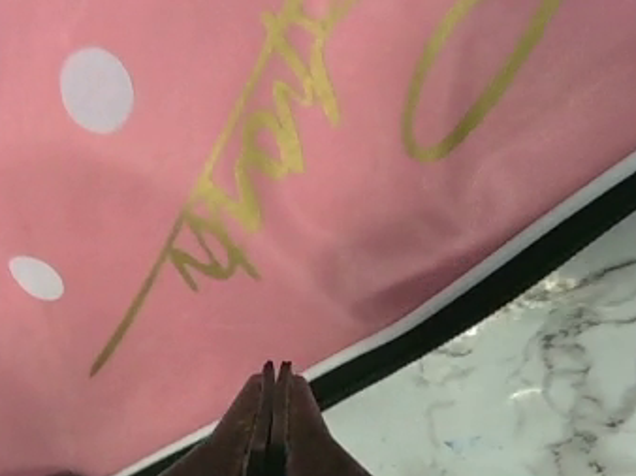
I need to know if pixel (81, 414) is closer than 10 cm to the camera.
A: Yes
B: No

B

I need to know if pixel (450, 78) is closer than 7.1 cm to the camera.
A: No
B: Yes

A

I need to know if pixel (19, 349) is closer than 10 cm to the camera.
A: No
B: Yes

A

